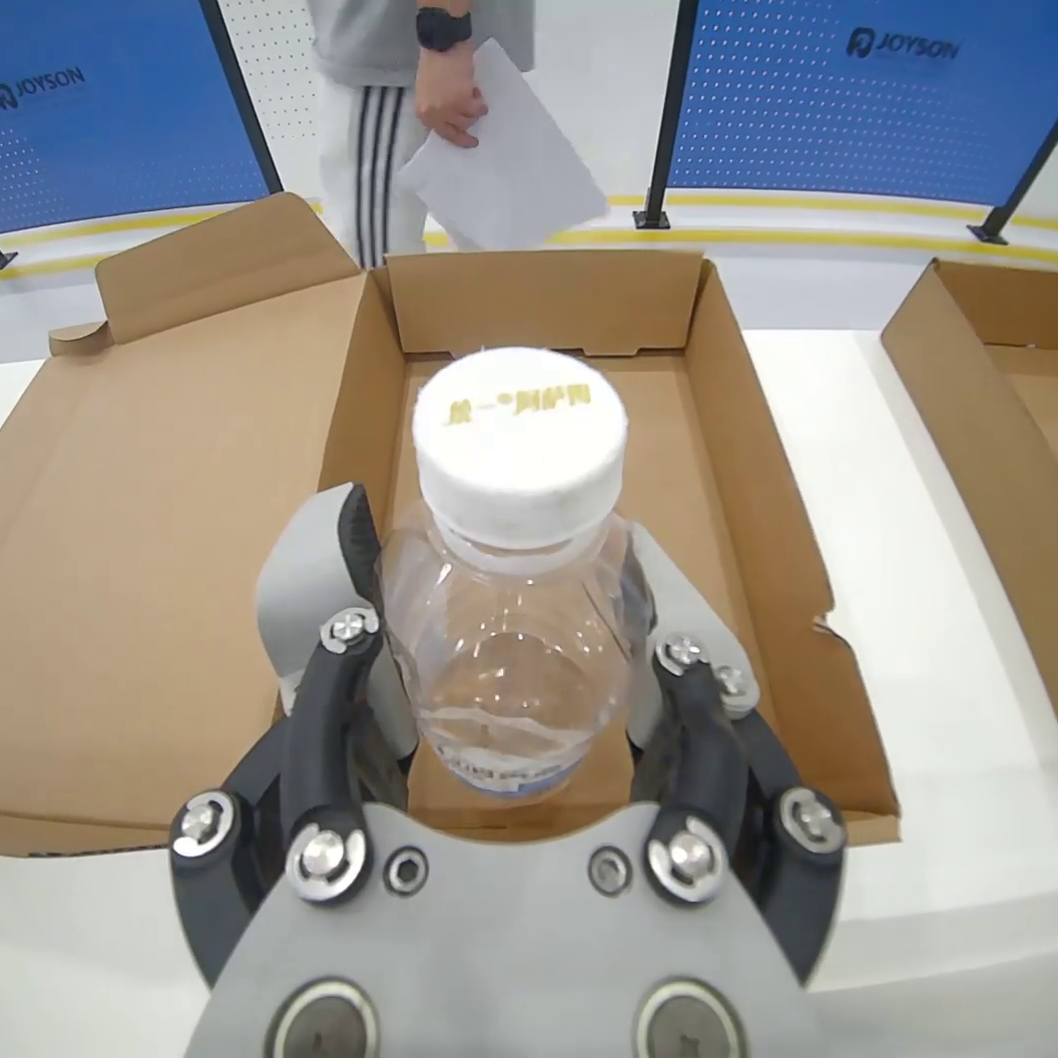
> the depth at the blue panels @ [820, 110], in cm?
About 161.1 cm.
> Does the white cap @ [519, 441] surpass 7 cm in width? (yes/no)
No.
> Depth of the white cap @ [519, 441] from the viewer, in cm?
Looks like 8.1 cm.
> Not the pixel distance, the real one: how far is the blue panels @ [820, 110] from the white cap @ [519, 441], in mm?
2406 mm or so.
